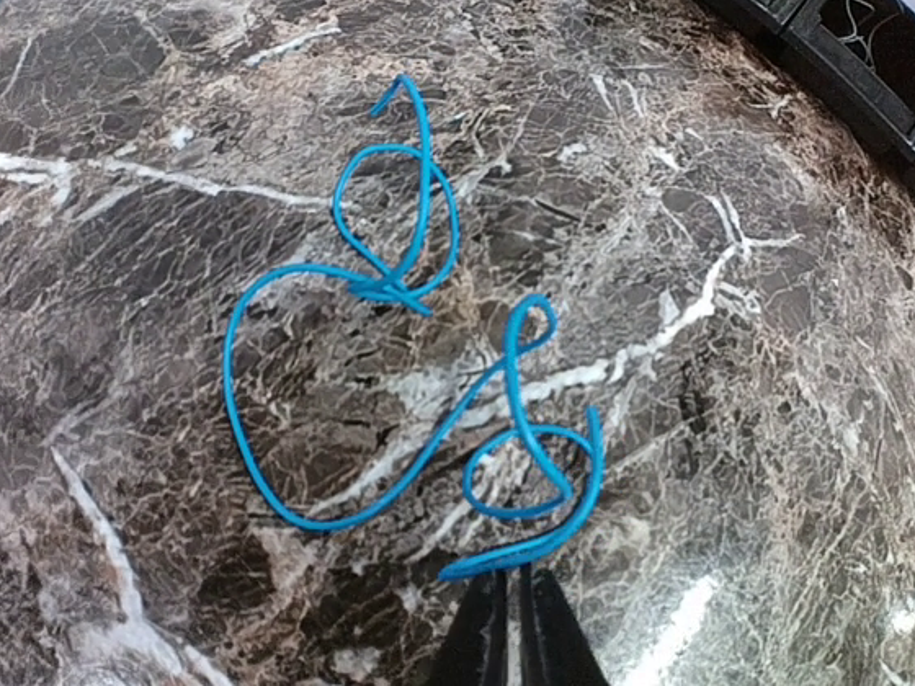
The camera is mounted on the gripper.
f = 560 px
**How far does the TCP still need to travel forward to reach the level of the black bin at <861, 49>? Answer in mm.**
It's 294 millimetres.

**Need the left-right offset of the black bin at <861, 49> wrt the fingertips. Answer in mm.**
249 millimetres right, approximately.

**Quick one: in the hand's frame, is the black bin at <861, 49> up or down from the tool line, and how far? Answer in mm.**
119 millimetres up in the tool frame.

